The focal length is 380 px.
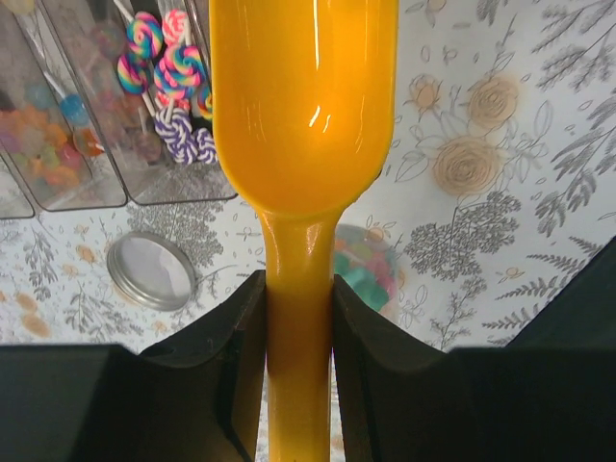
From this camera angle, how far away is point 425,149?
242 mm

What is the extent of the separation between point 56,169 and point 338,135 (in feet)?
0.92

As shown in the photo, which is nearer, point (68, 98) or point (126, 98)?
point (126, 98)

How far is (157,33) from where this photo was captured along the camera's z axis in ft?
0.76

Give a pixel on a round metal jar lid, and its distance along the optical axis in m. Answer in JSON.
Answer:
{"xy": [149, 271], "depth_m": 0.361}

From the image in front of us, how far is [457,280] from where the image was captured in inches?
11.37

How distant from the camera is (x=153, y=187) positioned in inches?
11.39

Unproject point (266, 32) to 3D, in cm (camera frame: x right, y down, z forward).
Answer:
(-1.1, -6.6, 12.2)

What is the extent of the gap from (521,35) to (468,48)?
2.6 centimetres

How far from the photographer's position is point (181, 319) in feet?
1.28

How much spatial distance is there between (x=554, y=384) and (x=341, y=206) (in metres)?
0.09

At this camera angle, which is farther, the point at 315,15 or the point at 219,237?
the point at 219,237

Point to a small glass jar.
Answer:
(371, 274)

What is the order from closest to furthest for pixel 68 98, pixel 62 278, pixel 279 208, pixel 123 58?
pixel 279 208 → pixel 123 58 → pixel 68 98 → pixel 62 278

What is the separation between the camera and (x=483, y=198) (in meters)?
0.25

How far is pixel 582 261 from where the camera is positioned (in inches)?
10.15

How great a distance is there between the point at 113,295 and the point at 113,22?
0.869ft

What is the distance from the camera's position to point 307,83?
125 mm

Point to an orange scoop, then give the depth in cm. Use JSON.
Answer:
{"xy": [303, 106], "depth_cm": 12.5}

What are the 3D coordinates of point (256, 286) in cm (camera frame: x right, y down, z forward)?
(-1.4, 1.7, 12.4)
